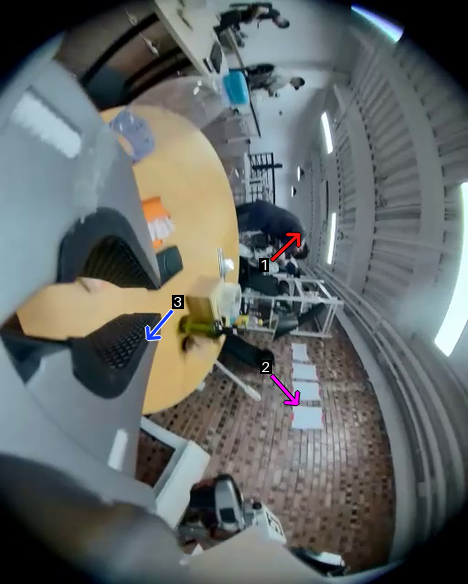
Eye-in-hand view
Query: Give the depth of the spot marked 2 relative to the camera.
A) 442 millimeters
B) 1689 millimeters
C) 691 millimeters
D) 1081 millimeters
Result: D
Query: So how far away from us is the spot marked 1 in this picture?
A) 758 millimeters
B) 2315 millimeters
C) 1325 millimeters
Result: C
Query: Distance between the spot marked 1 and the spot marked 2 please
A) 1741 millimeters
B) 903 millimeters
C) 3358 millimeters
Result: A
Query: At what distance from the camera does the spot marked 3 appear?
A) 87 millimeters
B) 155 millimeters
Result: A
